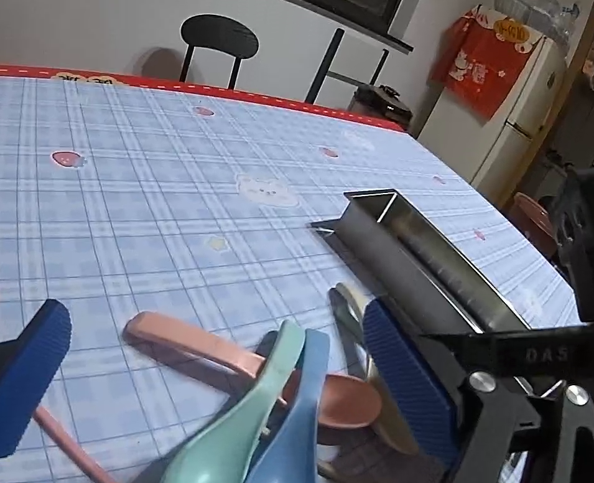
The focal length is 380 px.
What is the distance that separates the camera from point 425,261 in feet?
1.283

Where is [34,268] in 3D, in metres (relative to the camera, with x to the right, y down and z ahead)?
(-0.152, 0.020, 0.187)

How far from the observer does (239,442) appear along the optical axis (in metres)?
0.160

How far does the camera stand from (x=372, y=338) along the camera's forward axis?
0.115 m

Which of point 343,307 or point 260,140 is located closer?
point 343,307

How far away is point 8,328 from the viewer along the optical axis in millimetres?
152

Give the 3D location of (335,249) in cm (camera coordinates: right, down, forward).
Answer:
(3.5, 0.7, 35.0)

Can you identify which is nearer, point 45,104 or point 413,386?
point 413,386

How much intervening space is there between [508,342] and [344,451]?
107 mm

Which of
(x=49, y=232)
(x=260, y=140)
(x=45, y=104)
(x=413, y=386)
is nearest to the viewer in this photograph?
(x=413, y=386)

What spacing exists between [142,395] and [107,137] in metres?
0.258

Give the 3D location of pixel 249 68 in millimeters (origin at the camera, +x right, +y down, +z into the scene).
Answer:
(-168, -667, 1367)

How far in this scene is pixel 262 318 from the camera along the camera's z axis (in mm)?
247

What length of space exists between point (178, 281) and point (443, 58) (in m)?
2.163

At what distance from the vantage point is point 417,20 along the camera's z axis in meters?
1.687

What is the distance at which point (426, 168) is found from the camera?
2.310ft

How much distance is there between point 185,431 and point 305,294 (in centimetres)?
14.2

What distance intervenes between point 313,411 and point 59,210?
21.0cm

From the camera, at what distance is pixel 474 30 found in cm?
169.8

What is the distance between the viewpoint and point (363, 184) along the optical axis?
0.496 m

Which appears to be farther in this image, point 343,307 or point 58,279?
point 343,307

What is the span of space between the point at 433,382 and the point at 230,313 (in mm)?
174

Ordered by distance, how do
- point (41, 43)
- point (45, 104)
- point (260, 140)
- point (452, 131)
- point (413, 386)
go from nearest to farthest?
point (413, 386)
point (45, 104)
point (260, 140)
point (41, 43)
point (452, 131)
